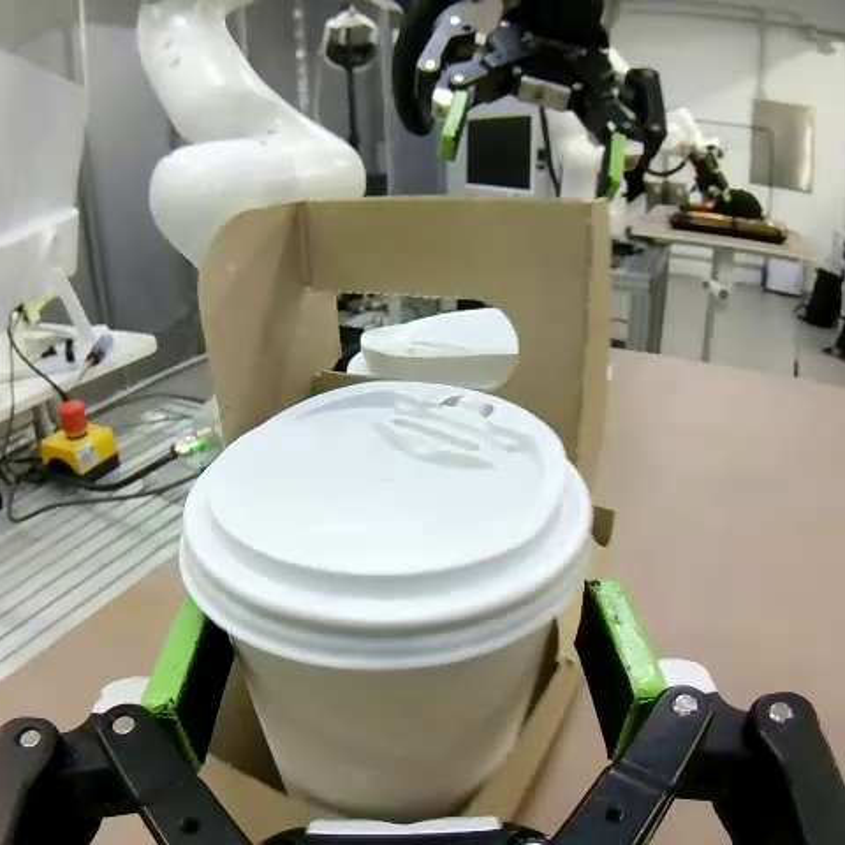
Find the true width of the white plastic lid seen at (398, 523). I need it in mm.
About 68 mm.
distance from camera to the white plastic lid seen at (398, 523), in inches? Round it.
About 4 in.
